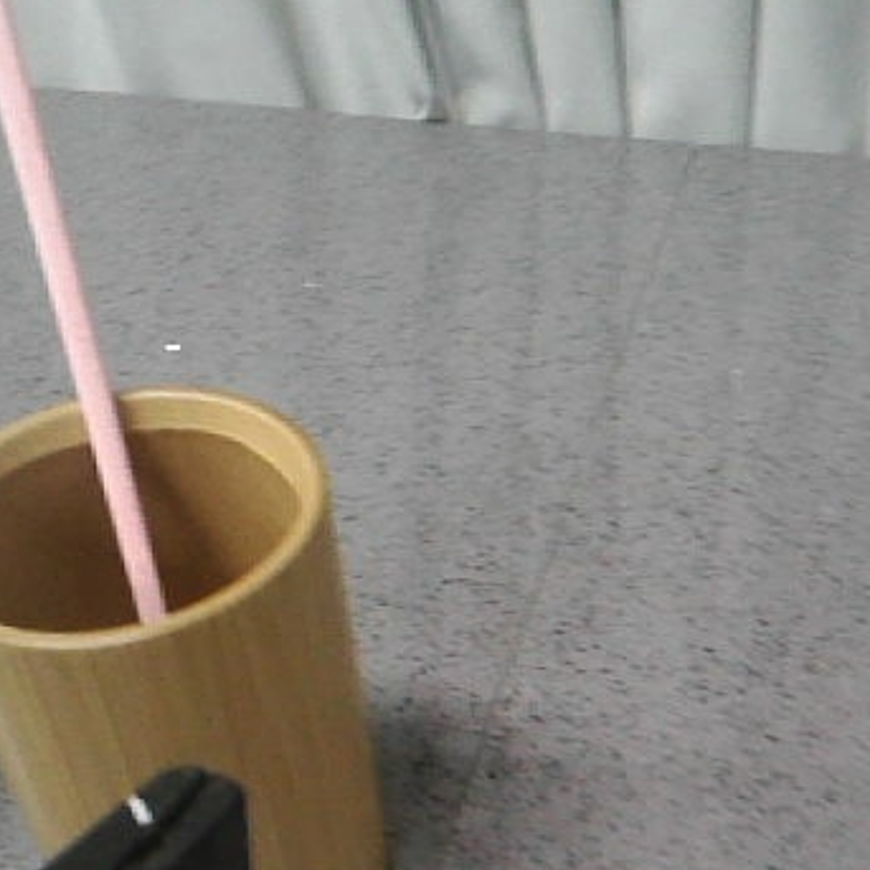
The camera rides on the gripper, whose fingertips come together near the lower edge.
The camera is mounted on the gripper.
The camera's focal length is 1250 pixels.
The forward offset of the tan bamboo holder at pixel <239, 686> from the gripper's fingertips along the gripper's axis is 12 cm.
Compared with the jaws, the tan bamboo holder at pixel <239, 686> is off to the left.
